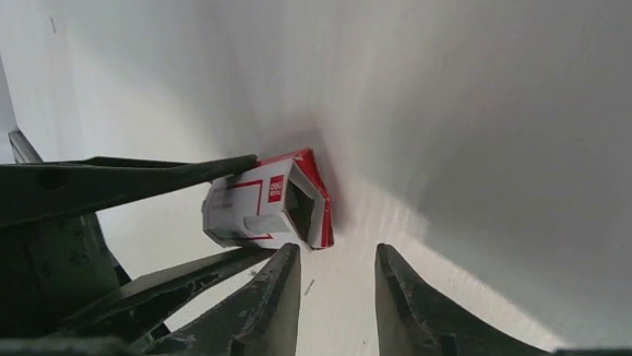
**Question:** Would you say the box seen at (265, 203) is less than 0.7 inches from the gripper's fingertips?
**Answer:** nope

